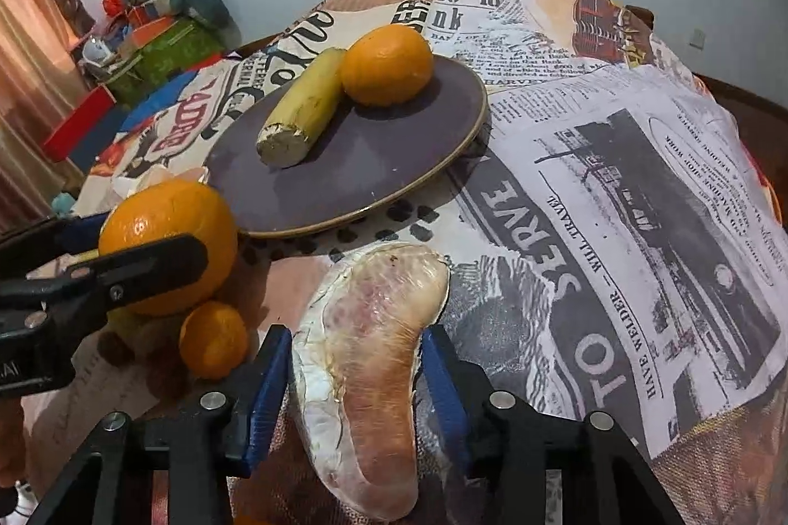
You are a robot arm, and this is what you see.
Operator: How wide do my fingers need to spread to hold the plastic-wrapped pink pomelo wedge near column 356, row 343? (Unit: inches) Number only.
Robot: 1.6
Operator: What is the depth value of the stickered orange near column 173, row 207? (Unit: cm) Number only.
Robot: 12.5
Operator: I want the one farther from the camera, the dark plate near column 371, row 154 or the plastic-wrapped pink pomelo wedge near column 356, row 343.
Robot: dark plate
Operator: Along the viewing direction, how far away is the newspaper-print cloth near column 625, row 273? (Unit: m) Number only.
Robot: 0.110
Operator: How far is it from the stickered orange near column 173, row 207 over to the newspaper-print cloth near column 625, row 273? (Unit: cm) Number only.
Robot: 18.8
